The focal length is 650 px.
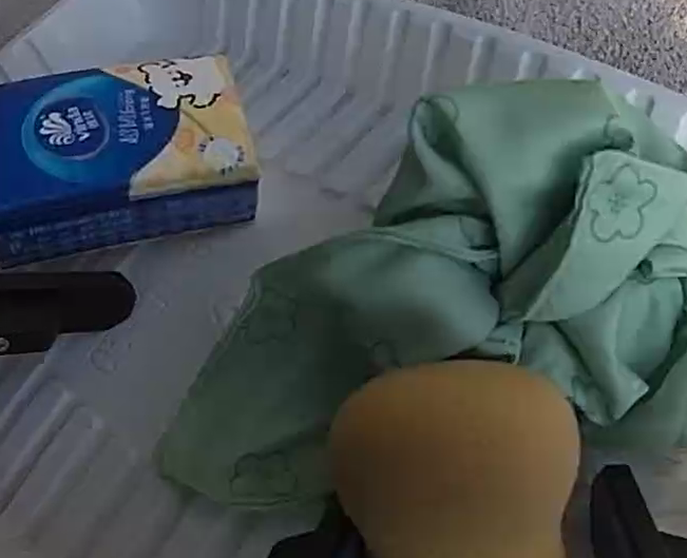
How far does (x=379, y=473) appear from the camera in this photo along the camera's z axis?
9.3 cm

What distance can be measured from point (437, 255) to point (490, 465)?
0.124ft

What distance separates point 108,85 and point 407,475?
13.5cm

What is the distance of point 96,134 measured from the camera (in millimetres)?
156

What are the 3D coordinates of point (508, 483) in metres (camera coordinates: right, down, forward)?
(0.023, 0.030, 0.088)

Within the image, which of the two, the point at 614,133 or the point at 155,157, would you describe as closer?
the point at 614,133

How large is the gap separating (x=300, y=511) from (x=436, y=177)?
74mm

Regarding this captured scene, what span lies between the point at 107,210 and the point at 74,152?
1.8cm

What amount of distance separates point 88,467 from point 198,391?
0.037 meters

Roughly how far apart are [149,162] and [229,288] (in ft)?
0.127

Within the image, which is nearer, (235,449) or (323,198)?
(235,449)

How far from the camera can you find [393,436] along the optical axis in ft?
0.311

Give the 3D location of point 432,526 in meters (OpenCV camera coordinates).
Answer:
(0.012, 0.037, 0.090)

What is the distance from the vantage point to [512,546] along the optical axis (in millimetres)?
88

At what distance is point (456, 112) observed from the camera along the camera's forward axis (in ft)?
0.361

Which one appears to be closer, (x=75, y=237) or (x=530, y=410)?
(x=530, y=410)

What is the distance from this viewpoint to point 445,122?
0.112 m

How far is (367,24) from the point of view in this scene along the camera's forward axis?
0.616 ft

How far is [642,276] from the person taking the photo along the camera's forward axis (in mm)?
106

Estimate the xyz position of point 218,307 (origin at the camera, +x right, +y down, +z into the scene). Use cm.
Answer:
(-3.2, 0.7, 16.5)

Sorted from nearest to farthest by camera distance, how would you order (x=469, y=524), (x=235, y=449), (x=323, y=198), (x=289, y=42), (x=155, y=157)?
(x=469, y=524)
(x=235, y=449)
(x=155, y=157)
(x=323, y=198)
(x=289, y=42)

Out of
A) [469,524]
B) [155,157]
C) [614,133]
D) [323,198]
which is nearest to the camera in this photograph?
[469,524]

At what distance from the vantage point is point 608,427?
11.7cm
